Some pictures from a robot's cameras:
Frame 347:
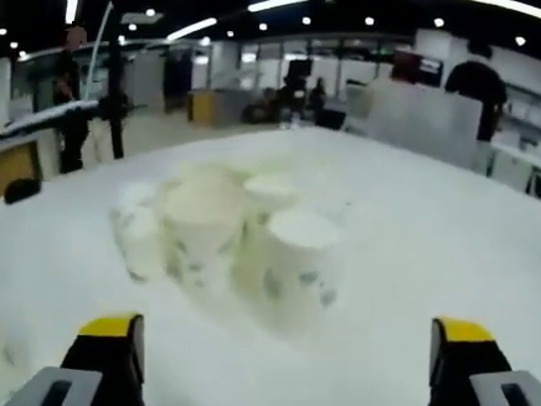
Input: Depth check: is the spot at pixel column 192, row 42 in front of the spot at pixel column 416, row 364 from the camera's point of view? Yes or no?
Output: No.
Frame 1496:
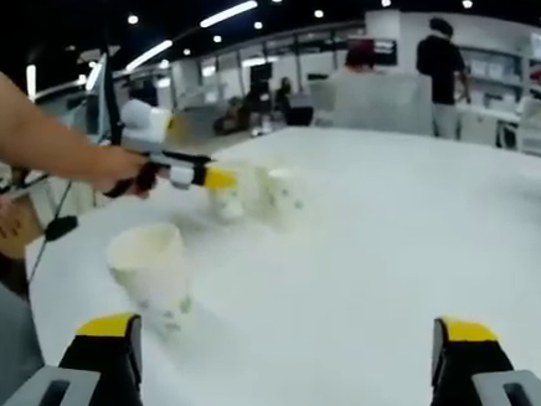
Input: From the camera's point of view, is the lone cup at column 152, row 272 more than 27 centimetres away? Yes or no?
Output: No.
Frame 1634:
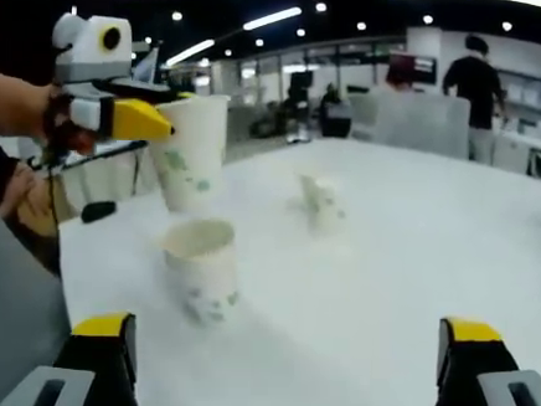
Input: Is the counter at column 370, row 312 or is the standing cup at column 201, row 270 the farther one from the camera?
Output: counter
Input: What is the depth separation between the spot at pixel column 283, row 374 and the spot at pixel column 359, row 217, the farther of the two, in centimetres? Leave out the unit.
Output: 26.6
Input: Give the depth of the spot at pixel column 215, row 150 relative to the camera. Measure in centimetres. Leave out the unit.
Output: 18.0
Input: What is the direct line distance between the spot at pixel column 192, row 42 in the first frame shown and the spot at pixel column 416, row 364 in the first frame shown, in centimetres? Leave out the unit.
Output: 625.8
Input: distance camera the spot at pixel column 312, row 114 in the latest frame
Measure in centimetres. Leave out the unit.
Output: 514.5
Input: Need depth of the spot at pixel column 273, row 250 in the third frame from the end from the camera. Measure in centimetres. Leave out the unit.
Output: 16.6
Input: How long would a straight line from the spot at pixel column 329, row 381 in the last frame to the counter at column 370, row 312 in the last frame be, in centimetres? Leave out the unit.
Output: 9.8
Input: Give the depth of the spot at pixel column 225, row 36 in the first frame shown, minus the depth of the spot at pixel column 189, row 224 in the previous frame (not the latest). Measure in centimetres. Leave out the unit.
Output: 438.4
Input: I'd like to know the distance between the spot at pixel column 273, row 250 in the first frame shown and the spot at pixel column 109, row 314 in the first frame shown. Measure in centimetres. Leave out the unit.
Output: 15.7
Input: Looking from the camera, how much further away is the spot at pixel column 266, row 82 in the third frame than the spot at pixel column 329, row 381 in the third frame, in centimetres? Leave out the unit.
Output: 528.8
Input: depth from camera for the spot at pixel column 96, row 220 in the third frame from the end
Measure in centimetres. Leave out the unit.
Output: 31.7
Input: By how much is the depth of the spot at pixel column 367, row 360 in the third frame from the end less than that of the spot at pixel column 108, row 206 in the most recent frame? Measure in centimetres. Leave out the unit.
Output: 39.8
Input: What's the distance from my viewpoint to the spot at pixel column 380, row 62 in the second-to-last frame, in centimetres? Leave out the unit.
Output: 249.0
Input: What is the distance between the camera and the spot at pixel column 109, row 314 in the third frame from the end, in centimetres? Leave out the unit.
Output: 18.1
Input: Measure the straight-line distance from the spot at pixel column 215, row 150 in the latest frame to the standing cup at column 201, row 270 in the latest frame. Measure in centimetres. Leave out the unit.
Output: 10.2
